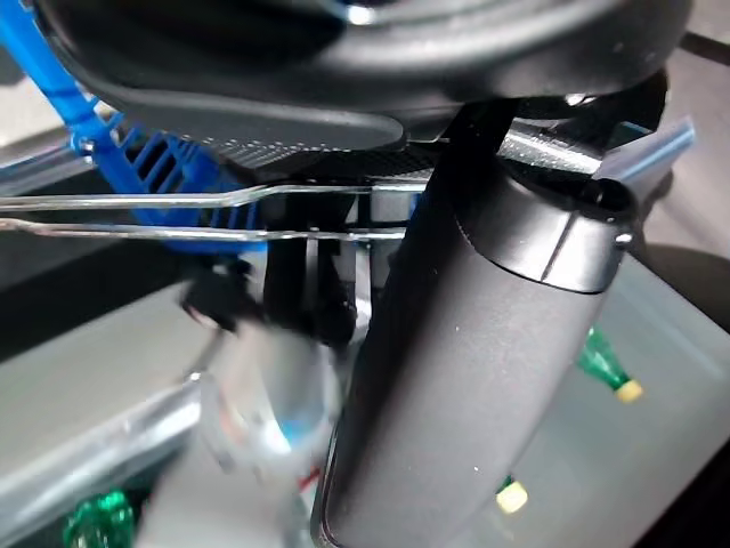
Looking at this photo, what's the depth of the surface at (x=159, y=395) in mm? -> ~370 mm.
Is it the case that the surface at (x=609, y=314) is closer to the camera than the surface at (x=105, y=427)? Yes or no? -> No.
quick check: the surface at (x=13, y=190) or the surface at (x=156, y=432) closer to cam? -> The surface at (x=156, y=432).
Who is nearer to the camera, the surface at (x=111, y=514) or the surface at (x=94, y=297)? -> The surface at (x=111, y=514).
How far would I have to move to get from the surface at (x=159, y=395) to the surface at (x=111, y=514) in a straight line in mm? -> ~128 mm.
